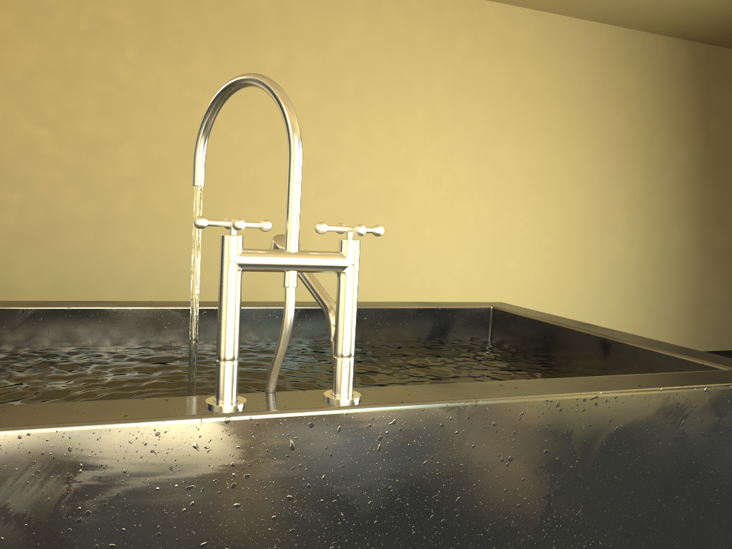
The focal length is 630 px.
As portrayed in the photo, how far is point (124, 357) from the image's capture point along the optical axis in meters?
1.58

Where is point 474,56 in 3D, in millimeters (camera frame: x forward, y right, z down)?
(4630, 791, -1525)

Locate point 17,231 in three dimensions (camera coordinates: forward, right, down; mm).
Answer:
(3676, -2021, -195)

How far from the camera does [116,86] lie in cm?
380

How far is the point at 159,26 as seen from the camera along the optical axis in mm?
3859

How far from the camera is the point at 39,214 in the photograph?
3711mm

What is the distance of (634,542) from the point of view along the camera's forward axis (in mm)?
1060

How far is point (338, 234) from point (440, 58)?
1473mm

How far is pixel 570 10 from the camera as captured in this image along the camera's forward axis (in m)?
4.75

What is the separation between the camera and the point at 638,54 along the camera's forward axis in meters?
5.16

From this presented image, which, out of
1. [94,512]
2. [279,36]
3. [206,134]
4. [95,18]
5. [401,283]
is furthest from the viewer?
[401,283]

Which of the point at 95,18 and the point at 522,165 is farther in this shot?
the point at 522,165

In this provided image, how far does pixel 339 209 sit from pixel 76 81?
1789 mm

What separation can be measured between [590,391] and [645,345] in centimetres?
53

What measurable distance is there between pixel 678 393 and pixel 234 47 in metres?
3.62

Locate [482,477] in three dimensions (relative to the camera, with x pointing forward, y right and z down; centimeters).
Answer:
(94, 17, 32)

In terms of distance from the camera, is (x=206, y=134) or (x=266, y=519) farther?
(x=206, y=134)

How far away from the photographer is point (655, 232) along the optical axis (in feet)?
17.6

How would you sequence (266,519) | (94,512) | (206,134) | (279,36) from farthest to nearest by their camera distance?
1. (279,36)
2. (206,134)
3. (266,519)
4. (94,512)

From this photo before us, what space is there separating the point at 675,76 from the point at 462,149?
2127mm

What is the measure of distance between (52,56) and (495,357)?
322 centimetres

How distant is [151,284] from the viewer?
13.0 feet
